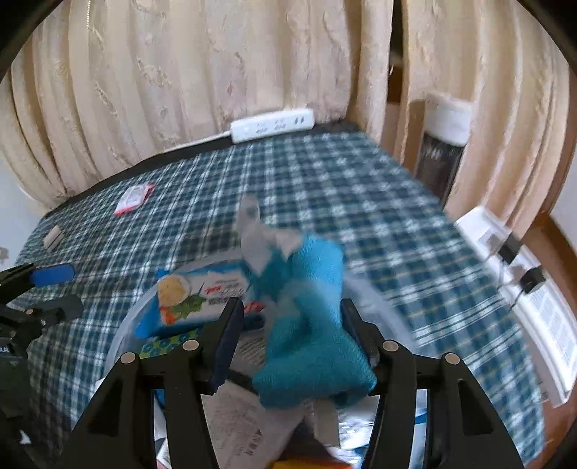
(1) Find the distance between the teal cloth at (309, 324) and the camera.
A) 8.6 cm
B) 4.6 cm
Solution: A)
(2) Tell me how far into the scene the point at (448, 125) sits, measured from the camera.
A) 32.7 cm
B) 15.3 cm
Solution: A)
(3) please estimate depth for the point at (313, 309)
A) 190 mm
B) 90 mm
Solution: B)
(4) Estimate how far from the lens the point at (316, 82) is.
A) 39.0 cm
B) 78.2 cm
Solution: A)
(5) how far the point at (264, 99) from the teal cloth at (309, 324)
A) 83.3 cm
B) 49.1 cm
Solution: B)
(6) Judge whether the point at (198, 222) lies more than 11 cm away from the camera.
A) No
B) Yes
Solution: B)
